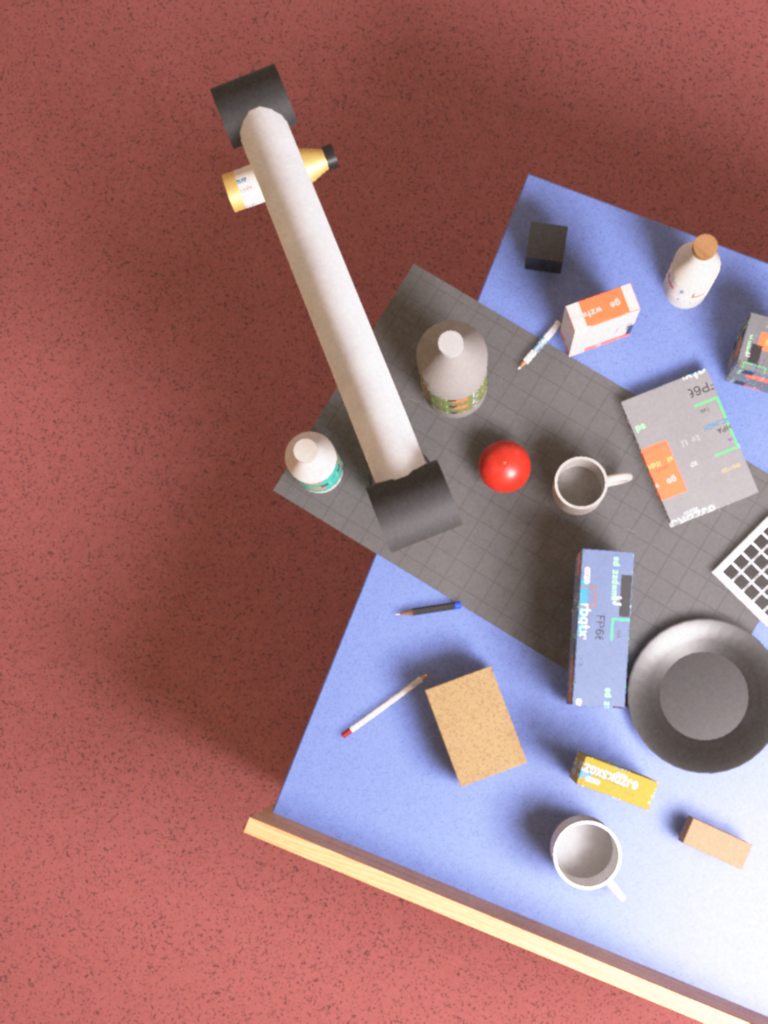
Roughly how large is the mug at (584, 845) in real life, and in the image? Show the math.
Actual span ≈ 9.5 cm
Edge pixels: (582, 815), (589, 888)
Span in the image = √((589 - 582)² + (888 - 815)²) = 73 px
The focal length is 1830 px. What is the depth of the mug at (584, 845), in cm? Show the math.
Depth = focal length × actual span / span in the image = 1830 × 9.5 / 73 = 238.2 cm
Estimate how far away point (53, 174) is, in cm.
317.6
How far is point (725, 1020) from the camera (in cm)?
223.7
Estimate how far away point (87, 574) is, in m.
3.104
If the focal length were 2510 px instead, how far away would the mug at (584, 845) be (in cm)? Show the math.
Depth = focal length × actual span / span in the image = 2510 × 9.5 / 73 = 326.6 cm
